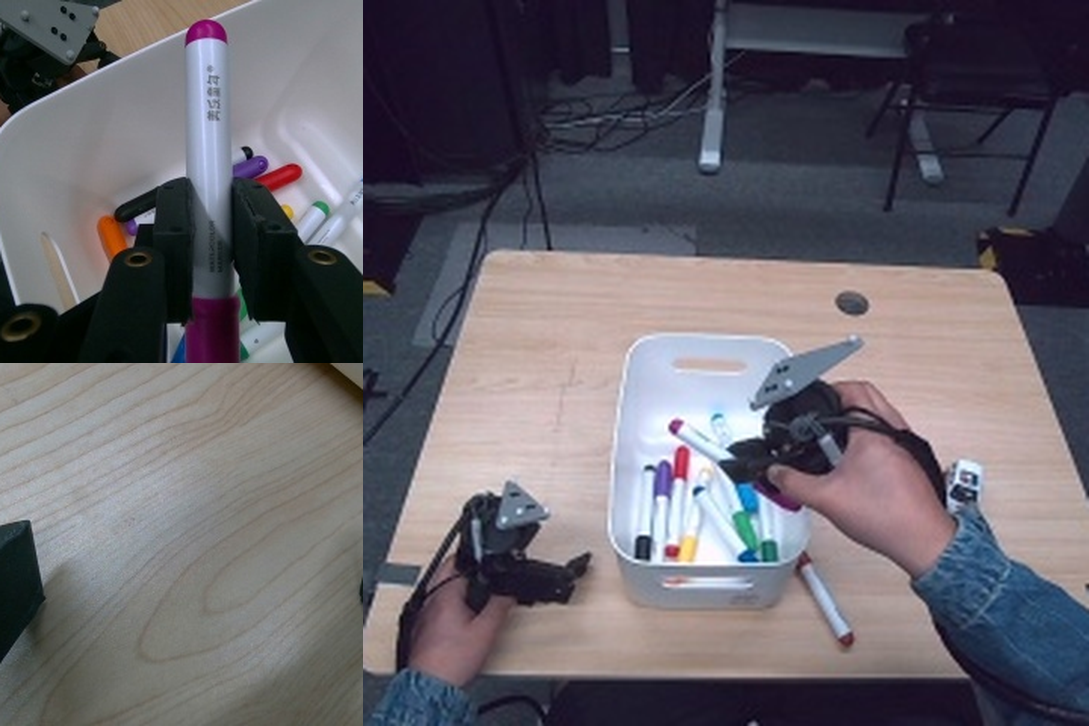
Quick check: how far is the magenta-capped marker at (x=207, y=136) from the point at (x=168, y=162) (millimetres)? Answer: 182 mm
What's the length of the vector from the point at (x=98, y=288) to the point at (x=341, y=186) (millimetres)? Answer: 213 mm
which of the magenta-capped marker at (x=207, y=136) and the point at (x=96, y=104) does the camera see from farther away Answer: the point at (x=96, y=104)
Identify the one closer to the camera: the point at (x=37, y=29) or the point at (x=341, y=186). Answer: the point at (x=37, y=29)
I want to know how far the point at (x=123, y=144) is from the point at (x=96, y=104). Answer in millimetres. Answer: 47 mm
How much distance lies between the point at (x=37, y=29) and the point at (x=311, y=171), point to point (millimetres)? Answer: 244 mm
